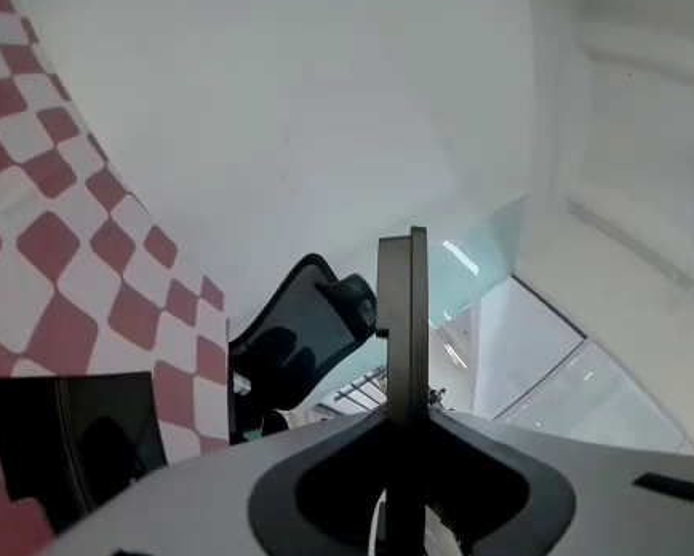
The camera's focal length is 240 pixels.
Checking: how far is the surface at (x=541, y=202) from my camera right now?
172.0 centimetres
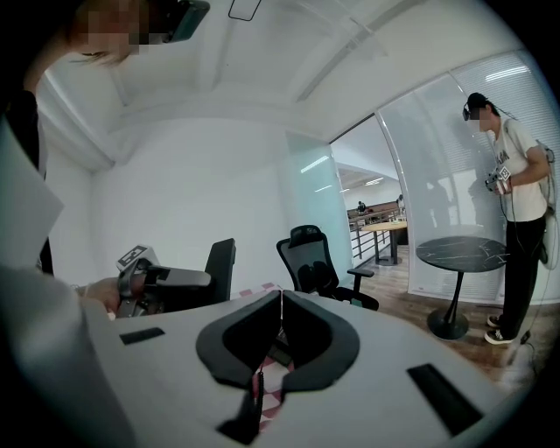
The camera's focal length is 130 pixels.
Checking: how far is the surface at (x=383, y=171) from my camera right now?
218.6 centimetres
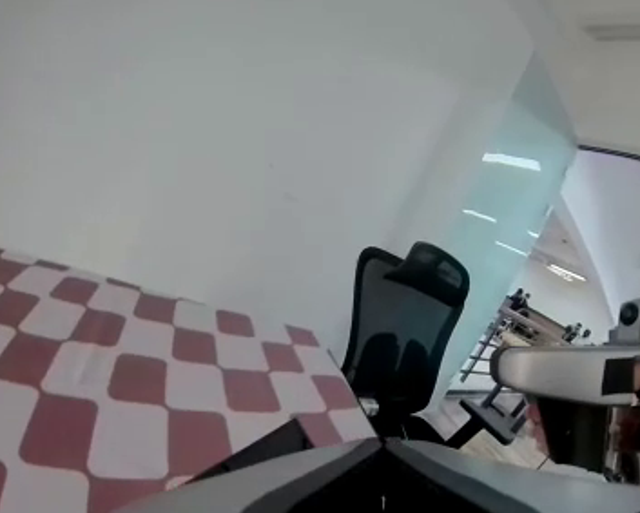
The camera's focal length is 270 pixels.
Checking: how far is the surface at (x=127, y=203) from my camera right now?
89.5 centimetres
